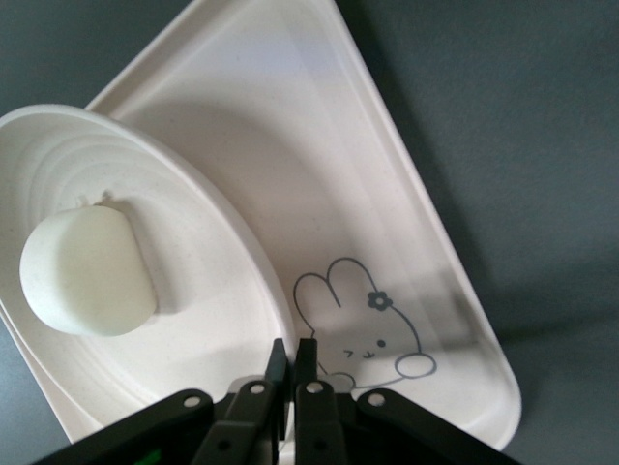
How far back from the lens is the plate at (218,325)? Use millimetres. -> 171 mm
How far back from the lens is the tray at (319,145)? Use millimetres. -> 152 mm
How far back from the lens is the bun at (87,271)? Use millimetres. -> 152 mm
